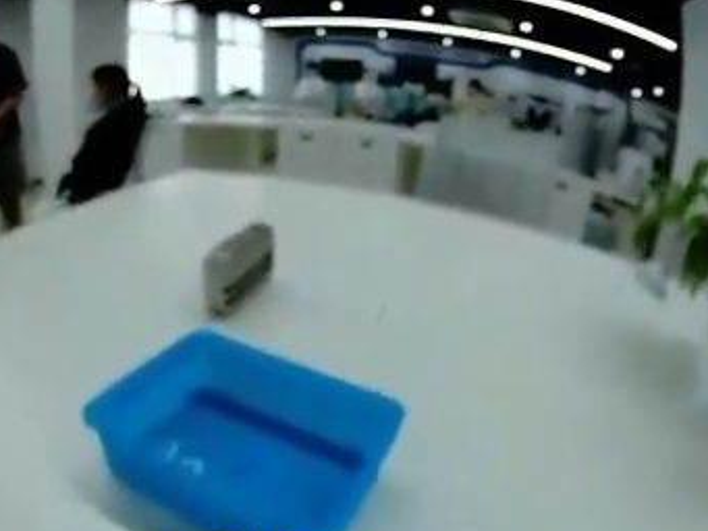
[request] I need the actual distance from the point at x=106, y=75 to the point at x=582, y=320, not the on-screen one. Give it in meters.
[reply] ~2.04 m.
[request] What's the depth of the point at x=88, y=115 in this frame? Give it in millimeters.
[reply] ~3214 mm.
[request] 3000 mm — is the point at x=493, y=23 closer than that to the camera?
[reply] No.
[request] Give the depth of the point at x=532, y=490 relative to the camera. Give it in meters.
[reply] ~0.28 m.
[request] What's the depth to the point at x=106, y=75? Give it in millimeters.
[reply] ~1662 mm.
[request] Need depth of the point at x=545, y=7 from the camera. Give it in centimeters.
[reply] ~433 cm.
